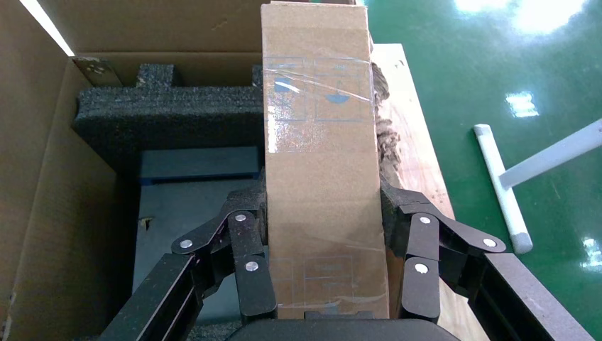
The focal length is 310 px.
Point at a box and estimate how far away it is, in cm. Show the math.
Position in the image: (322, 182)
Edge pixels: (265, 164), (376, 157)
Span in pixels = √((376 - 265)² + (164 - 157)²) = 111 px
True span ≈ 5.1 cm
Distance from the camera = focal length · true span / span in pixels = 310 · 5.1 / 111 = 14.2 cm
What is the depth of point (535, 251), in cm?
109.1
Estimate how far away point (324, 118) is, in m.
0.143
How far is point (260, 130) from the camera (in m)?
0.391
